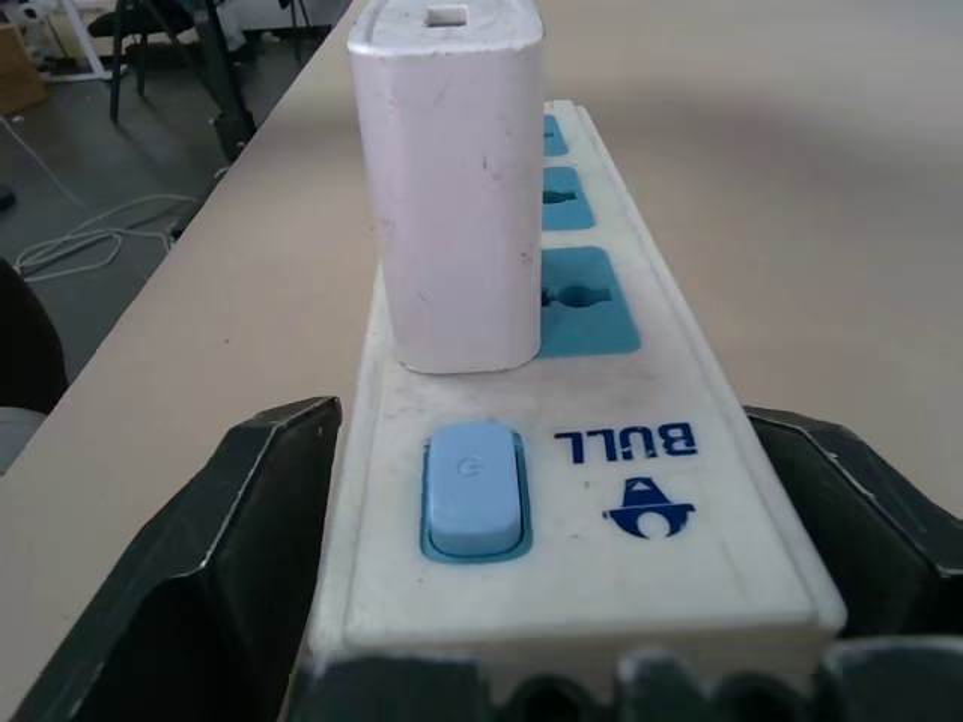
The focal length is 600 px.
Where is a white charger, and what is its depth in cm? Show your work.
Pixel: (452, 194)
Endpoints: (370, 187), (541, 185)
Span in the image = √((541 - 370)² + (187 - 185)²) = 171 px
Physical span ≈ 2.1 cm
Distance = focal length × physical span / span in the image = 600 × 2.1 / 171 = 7.4 cm
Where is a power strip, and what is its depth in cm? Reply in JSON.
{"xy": [632, 453], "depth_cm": 7.5}
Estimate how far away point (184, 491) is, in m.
0.066
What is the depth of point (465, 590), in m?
0.063
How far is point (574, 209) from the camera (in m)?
0.125
